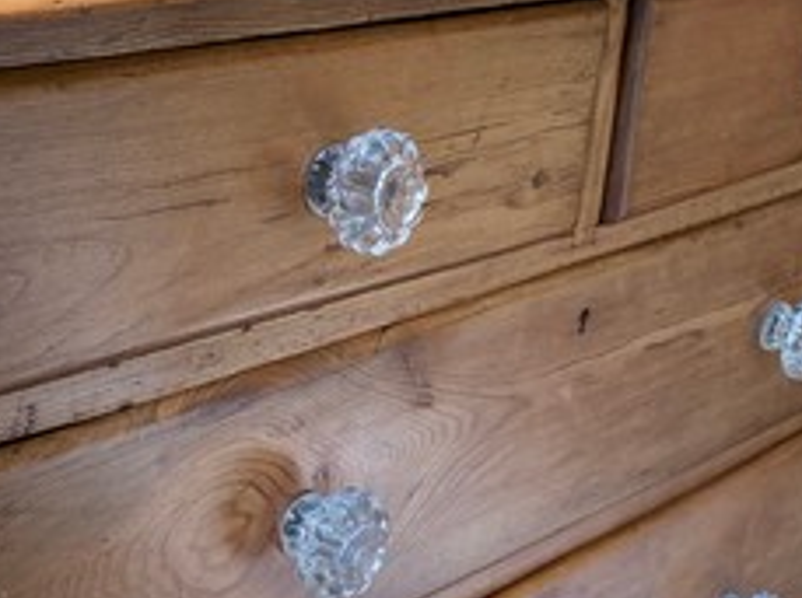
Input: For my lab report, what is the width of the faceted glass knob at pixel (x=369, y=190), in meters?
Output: 0.06 m
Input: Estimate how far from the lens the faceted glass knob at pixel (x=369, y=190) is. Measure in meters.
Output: 1.26 m
